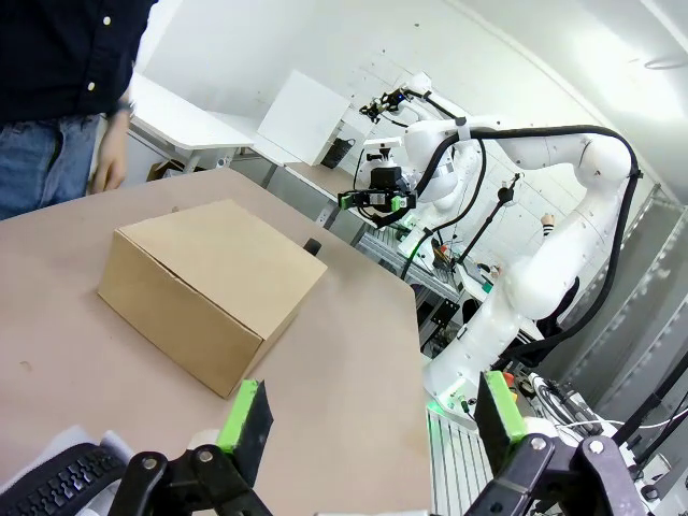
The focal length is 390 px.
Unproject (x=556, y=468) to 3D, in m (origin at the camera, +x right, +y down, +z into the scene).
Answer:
(0.055, 0.054, 0.082)

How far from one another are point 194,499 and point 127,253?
29.2cm

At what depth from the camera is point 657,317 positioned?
2.35 meters

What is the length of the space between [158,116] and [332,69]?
231.0 centimetres

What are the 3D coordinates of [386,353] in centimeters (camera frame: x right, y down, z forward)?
(6.8, 14.6, 62.3)

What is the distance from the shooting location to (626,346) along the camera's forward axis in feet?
8.38

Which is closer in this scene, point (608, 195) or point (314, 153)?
point (608, 195)

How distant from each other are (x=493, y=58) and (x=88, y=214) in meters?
3.31

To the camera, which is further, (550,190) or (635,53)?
(550,190)

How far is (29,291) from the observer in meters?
0.29

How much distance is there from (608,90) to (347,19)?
221.2 centimetres

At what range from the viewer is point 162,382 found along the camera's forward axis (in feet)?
1.06

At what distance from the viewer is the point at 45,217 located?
0.38m

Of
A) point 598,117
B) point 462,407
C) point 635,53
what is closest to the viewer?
point 462,407

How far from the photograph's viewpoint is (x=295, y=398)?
0.41 metres

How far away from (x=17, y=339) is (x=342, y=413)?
35.6 cm

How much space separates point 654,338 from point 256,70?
12.258 ft

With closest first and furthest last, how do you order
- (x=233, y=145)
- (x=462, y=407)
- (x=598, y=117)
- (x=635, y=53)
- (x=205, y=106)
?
(x=462, y=407) < (x=233, y=145) < (x=635, y=53) < (x=205, y=106) < (x=598, y=117)

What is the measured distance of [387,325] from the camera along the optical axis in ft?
2.37

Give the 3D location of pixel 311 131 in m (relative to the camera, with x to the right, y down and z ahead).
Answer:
(-0.191, -0.748, 2.114)

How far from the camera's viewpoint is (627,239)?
3233 millimetres

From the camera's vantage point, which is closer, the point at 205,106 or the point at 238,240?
the point at 238,240

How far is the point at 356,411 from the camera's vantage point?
0.46 m
